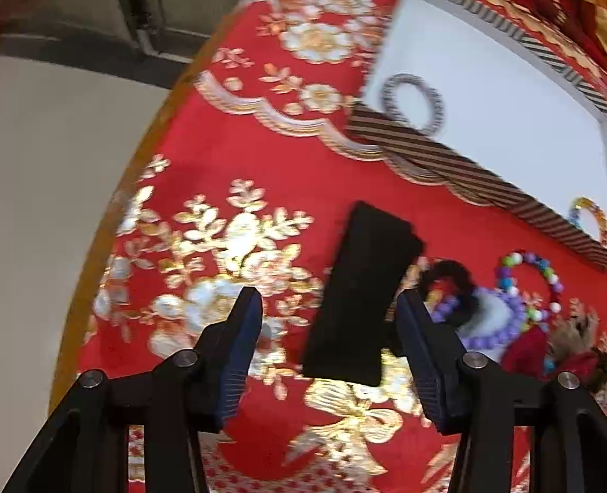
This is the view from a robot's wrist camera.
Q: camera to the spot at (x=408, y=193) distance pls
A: 23.0 cm
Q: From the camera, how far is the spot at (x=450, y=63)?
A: 26.2 cm
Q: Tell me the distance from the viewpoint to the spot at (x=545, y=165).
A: 25.4 cm
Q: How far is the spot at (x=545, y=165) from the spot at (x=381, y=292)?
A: 23.0 cm
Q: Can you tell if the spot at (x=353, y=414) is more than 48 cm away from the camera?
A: nope
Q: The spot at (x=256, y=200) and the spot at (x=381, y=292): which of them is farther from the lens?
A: the spot at (x=256, y=200)
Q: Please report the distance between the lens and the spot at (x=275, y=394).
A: 19.2 cm
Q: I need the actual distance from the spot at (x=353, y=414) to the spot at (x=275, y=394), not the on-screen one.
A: 5.2 cm
